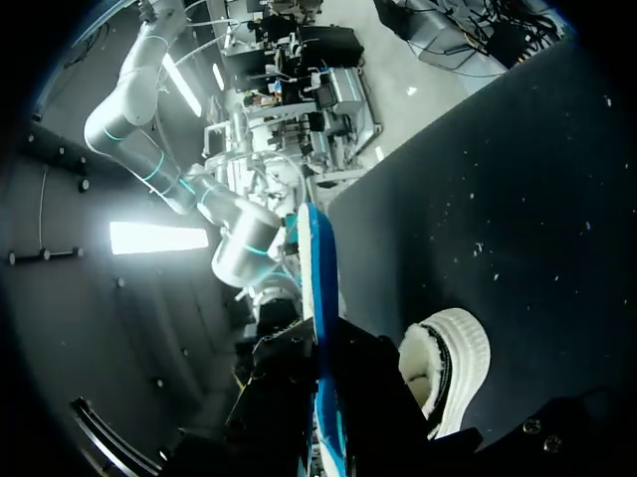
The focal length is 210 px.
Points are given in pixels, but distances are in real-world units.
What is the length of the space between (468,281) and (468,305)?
2.1 cm

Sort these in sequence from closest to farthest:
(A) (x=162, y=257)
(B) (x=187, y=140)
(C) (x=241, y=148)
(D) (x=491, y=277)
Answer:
(D) (x=491, y=277) < (C) (x=241, y=148) < (A) (x=162, y=257) < (B) (x=187, y=140)

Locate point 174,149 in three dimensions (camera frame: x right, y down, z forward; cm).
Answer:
(-273.2, -173.3, 282.8)

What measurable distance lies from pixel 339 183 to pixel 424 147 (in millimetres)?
1186

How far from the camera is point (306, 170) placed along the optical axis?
4.200ft

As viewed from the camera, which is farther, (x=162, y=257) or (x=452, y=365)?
(x=162, y=257)

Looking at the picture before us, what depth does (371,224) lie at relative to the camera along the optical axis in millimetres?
328

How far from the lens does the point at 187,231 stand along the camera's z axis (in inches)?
102.00

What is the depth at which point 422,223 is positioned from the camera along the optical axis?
7.54 inches

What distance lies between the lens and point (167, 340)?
2435mm

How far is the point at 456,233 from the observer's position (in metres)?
0.14

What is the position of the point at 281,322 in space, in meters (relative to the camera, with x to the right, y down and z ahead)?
(-0.063, 0.114, 0.288)

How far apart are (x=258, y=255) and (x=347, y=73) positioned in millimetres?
1929

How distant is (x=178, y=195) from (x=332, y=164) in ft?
9.42

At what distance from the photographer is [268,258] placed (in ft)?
1.35

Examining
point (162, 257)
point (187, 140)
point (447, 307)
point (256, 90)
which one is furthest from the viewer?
point (187, 140)

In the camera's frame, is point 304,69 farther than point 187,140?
No

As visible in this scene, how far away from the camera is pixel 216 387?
2.98 metres

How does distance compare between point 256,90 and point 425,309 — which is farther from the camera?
point 256,90

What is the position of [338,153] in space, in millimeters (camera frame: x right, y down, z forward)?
(200, -1254, 2712)

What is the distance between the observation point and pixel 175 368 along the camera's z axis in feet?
7.75

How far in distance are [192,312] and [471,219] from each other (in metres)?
4.40
